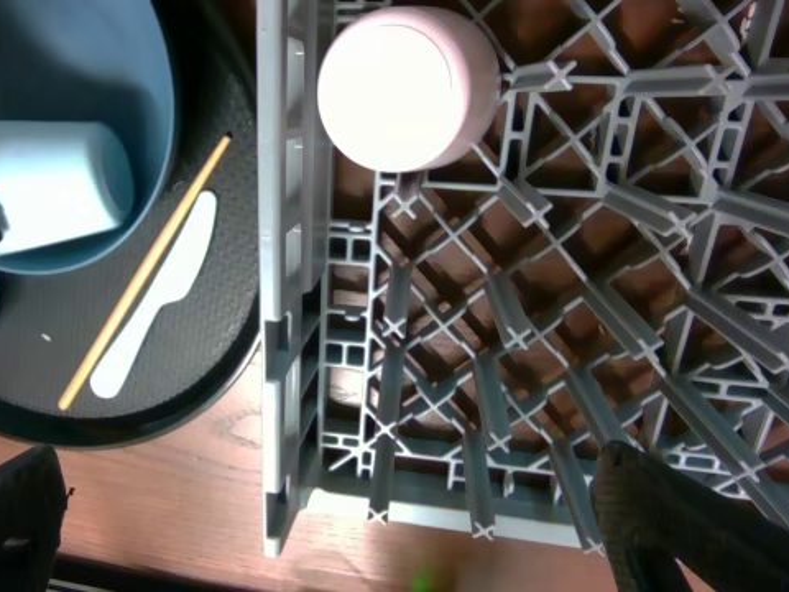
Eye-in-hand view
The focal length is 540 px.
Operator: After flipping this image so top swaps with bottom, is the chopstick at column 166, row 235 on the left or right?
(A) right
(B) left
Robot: B
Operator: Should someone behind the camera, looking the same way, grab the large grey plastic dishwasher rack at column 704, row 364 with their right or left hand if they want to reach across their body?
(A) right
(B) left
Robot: B
